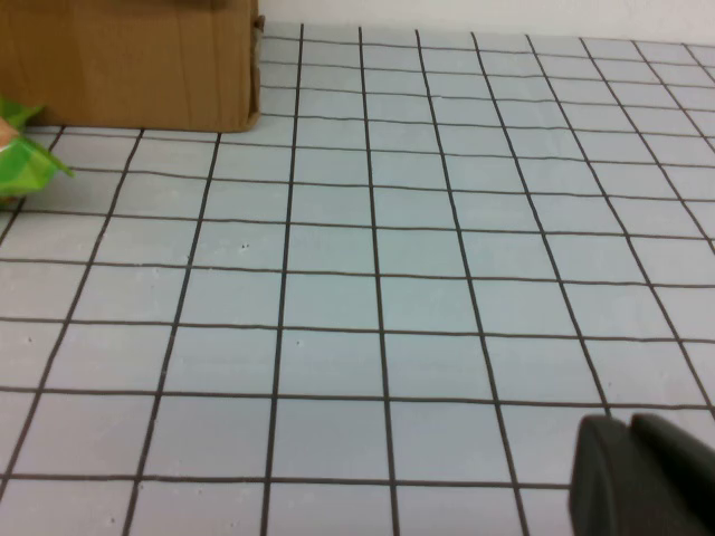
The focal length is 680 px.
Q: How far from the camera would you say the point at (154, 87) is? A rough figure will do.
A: About 40cm.
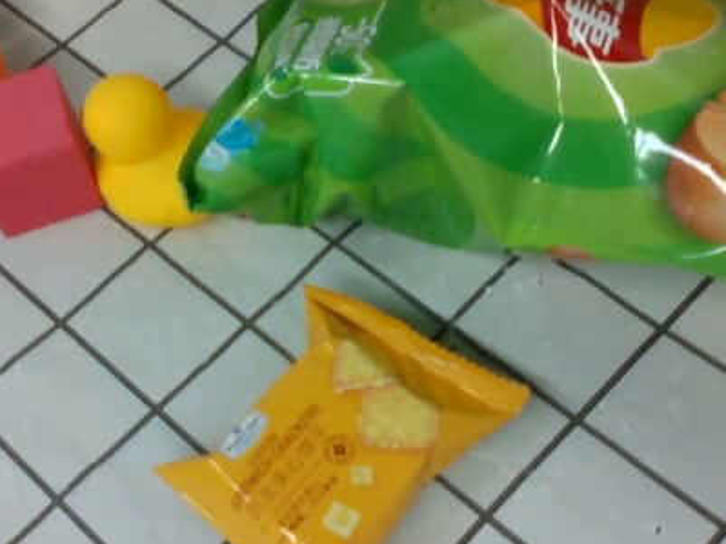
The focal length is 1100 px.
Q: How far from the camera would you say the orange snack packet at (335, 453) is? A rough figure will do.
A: About 28cm.
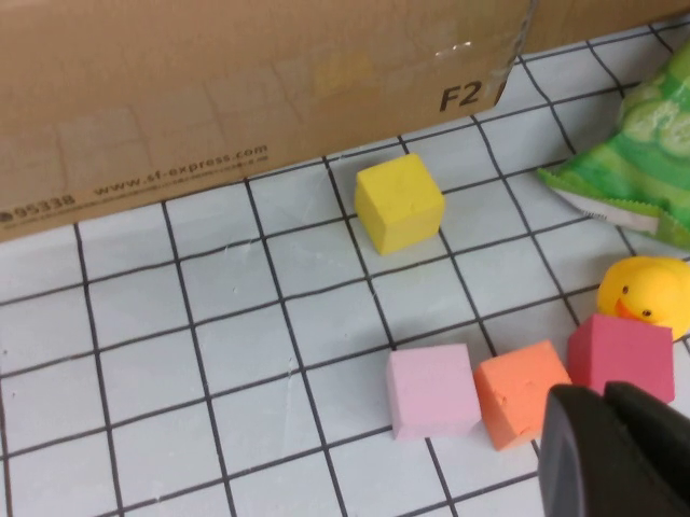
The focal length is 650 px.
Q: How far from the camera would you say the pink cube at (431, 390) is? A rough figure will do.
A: About 30cm.
